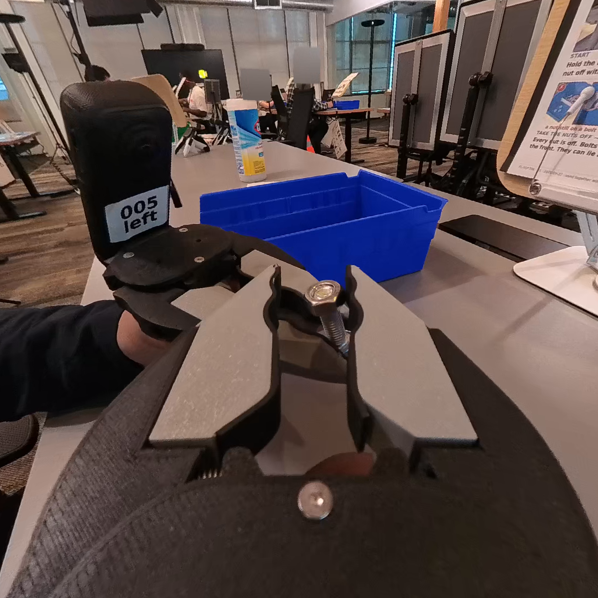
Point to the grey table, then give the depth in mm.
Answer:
(496, 344), 291 mm

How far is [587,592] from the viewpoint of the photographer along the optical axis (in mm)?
41

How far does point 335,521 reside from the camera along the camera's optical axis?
0.047 metres

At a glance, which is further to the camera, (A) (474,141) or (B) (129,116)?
(A) (474,141)

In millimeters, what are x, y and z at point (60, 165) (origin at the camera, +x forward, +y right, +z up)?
(5109, -3915, 2206)

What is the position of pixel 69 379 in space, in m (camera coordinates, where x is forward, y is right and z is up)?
(0.259, -0.189, -0.067)

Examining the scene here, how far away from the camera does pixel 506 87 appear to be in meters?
0.673

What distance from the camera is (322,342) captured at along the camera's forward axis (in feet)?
0.460

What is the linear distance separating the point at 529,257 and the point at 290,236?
1.234ft

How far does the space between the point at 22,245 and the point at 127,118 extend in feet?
11.612

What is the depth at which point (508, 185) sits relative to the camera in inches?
13.86

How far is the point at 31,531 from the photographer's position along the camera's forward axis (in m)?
0.202

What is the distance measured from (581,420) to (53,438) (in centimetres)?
42.3

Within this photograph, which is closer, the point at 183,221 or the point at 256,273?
the point at 256,273

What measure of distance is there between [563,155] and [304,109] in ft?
7.370

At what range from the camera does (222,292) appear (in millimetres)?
164

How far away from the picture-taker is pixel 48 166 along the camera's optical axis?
5166 millimetres

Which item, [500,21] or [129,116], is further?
[500,21]
